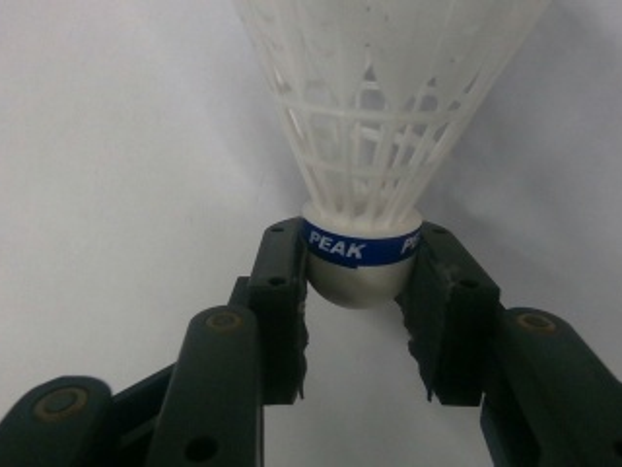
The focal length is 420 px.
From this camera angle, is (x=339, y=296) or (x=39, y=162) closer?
(x=339, y=296)

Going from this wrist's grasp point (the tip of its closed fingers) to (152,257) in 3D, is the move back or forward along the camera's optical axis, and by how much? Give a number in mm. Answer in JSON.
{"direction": "forward", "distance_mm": 19}

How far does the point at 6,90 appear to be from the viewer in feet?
0.41

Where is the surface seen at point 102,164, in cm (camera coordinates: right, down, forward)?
(-6.3, -2.1, 12.7)

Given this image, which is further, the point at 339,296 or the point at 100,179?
the point at 100,179

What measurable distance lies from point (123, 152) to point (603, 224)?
138 millimetres

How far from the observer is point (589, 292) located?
120 millimetres

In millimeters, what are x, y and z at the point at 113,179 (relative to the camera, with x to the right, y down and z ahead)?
(-60, -16, 127)

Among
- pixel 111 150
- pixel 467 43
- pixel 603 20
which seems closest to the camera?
pixel 467 43

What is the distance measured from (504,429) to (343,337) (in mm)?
69

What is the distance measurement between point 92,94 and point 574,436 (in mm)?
136

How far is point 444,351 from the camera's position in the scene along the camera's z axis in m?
0.07

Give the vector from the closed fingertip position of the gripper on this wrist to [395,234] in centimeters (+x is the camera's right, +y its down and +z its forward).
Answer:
(0.5, -0.6, -4.2)

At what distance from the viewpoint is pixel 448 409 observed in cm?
13.2

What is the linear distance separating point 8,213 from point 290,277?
11.1 cm

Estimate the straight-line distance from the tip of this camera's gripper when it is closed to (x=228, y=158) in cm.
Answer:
4.5

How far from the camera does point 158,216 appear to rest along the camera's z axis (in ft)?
0.42

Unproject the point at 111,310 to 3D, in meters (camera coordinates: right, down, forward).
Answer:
(-0.065, 0.025, 0.137)

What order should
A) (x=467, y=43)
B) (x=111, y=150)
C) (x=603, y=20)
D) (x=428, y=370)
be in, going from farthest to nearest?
(x=111, y=150) > (x=603, y=20) > (x=428, y=370) > (x=467, y=43)

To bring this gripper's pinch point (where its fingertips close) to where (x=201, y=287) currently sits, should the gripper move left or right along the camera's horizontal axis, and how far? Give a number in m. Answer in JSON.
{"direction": "left", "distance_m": 0.043}

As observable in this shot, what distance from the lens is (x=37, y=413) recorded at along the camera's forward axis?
52mm

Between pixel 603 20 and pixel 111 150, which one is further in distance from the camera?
pixel 111 150

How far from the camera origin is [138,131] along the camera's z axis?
124 mm

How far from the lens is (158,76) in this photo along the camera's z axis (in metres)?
0.12

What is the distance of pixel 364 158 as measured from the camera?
0.201 feet

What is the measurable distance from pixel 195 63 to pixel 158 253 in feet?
0.19

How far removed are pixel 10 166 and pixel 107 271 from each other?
1.71 inches
